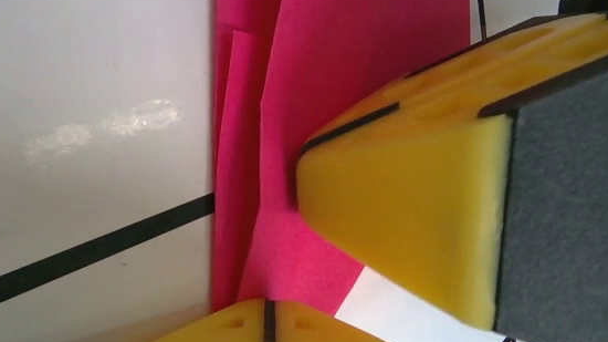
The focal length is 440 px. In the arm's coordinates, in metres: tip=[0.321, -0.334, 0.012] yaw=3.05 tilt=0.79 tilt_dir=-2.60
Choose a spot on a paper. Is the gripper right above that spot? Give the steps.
Paper: pixel (353, 29)
Spot straight below the gripper: (256, 316)
Offset right in the image ≈ 0.024 m
Offset up in the image ≈ 0.065 m
Image right, in the arm's axes = (cos(yaw), sin(yaw)) = (cos(3.05), sin(3.05)) = (-0.996, 0.091)
Image up, in the arm's axes = (-sin(yaw), cos(yaw)) = (-0.091, -0.996)
Move = offset right × image right + offset up × image up = 0.024 × (-0.996, 0.091) + 0.065 × (-0.091, -0.996) = (-0.030, -0.063) m
Target = tip + move = (0.321, -0.334) + (-0.030, -0.063) = (0.291, -0.397) m
Distance to move = √((-0.030)² + (-0.063)²) = 0.070 m
Lined up (within 0.02 m)? 0.070 ≥ 0.02, so no
